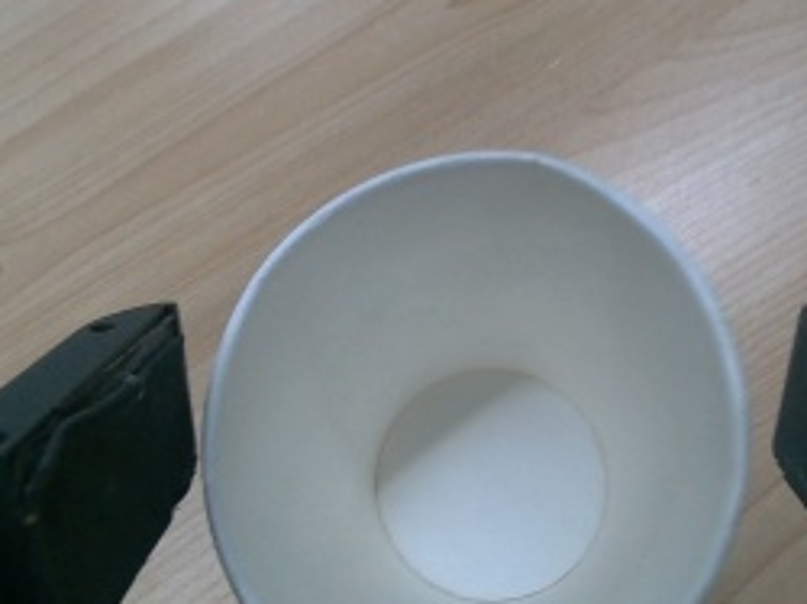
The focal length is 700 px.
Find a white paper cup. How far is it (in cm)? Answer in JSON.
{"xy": [479, 411], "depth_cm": 17.0}
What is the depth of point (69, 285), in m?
0.196
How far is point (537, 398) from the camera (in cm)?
16.8
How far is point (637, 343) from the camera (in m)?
0.117
